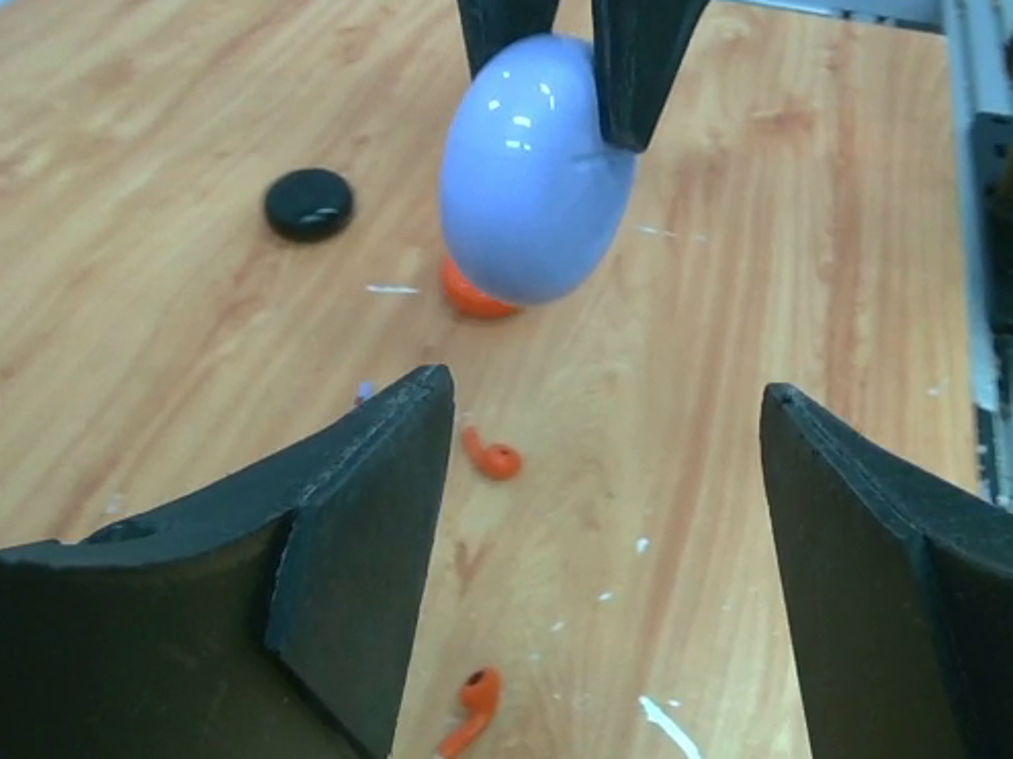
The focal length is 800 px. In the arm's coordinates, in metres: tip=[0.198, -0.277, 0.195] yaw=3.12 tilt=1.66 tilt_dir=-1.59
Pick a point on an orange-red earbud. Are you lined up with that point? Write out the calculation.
Orange-red earbud: at (498, 463)
Where the gripper would land if lowered vertically: (598, 715)
Error right in the image ≈ -0.045 m
Error up in the image ≈ 0.095 m
Image right, in the arm's axes = (cos(yaw), sin(yaw)) = (cos(3.12), sin(3.12)) = (-1.000, 0.022)
Image up, in the arm's axes = (-sin(yaw), cos(yaw)) = (-0.022, -1.000)
Move = error right × image right + error up × image up = -0.045 × (-1.000, 0.022) + 0.095 × (-0.022, -1.000) = (0.043, -0.096) m
Target = tip + move = (0.198, -0.277) + (0.043, -0.096) = (0.241, -0.373) m
Length of the move = √(0.043² + (-0.096)²) = 0.105 m
Lined up (within 0.02 m)? 0.105 ≥ 0.02, so no
